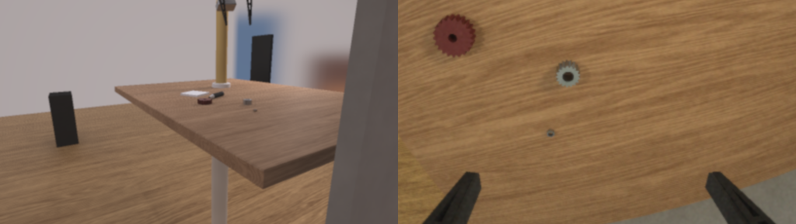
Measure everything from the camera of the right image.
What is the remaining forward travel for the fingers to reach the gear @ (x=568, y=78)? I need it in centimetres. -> roughly 25.6cm
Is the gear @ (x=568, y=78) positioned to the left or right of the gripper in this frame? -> left
